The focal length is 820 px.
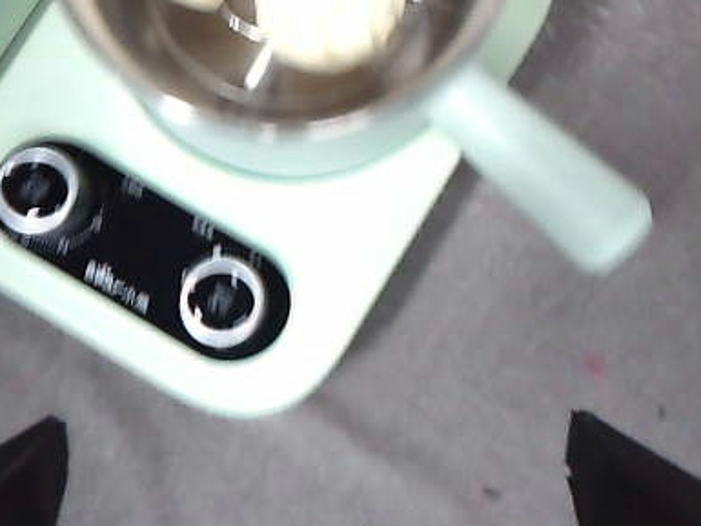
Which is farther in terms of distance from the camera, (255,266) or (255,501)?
(255,501)

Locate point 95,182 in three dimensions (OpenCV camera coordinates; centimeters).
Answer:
(-10.4, -3.3, 33.1)

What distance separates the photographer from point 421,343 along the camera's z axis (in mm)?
388

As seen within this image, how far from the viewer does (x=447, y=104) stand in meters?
0.279

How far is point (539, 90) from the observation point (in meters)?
0.399

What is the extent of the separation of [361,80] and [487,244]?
0.462ft

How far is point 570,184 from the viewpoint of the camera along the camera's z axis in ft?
0.901

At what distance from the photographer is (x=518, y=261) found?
0.392 meters

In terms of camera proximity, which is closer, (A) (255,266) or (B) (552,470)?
(A) (255,266)

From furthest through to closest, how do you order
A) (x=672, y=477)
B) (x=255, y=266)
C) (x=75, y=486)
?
(x=75, y=486), (x=255, y=266), (x=672, y=477)

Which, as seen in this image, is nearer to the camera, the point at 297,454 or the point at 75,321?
the point at 75,321

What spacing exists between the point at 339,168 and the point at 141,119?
0.285 feet

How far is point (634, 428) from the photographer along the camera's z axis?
388 millimetres

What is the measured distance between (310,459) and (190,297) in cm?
11.1

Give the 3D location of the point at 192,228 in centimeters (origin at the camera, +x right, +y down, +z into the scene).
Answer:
(-6.4, -1.4, 33.1)

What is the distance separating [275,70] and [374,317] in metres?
0.143

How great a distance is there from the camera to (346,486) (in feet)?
1.248

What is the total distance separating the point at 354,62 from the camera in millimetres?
279

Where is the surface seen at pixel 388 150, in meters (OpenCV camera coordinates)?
(0.015, -0.044, 0.322)

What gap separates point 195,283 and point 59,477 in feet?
0.644

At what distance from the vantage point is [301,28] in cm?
27.9

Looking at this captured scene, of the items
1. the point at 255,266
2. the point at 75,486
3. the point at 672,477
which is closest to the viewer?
the point at 672,477
